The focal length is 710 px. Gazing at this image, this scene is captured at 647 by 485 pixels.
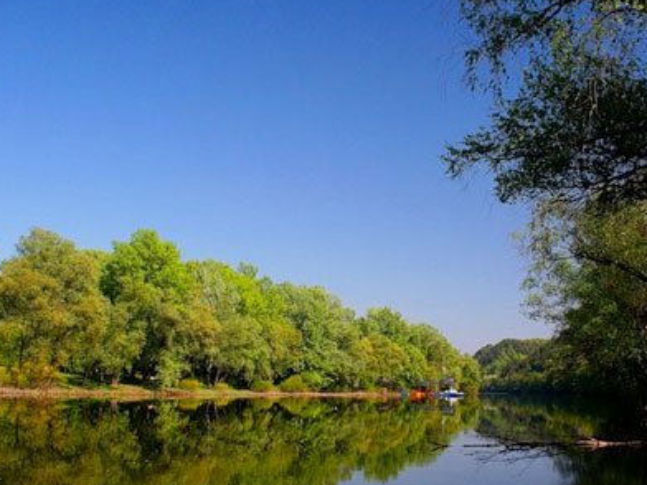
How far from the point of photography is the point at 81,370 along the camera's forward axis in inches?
2487

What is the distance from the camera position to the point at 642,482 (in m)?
19.5

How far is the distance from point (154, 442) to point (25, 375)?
2752 cm

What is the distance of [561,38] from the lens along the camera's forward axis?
10102 millimetres

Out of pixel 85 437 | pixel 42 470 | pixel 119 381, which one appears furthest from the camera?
pixel 119 381

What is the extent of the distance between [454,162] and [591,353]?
33123 millimetres

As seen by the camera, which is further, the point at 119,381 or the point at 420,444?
the point at 119,381

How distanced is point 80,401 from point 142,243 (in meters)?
23.2

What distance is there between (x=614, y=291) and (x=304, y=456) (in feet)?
39.9

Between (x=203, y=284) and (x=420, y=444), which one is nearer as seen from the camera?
(x=420, y=444)

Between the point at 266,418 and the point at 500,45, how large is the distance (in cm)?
3452

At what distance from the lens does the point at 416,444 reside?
3069cm

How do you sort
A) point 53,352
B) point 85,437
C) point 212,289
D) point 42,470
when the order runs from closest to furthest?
point 42,470 < point 85,437 < point 53,352 < point 212,289

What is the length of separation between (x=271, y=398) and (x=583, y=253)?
64202 millimetres

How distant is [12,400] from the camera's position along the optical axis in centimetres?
4570

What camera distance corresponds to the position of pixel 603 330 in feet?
103

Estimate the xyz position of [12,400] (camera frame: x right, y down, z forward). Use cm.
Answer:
(-2042, 1035, 4570)

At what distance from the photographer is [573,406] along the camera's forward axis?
72955mm

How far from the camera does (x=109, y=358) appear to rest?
2140 inches

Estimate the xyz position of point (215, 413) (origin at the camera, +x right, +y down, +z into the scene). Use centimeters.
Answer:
(-682, 1075, 4423)

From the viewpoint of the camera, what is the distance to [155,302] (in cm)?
5728

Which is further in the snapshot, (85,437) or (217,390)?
(217,390)

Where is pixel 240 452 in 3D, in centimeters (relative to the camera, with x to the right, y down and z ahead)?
(-292, 736, 2458)
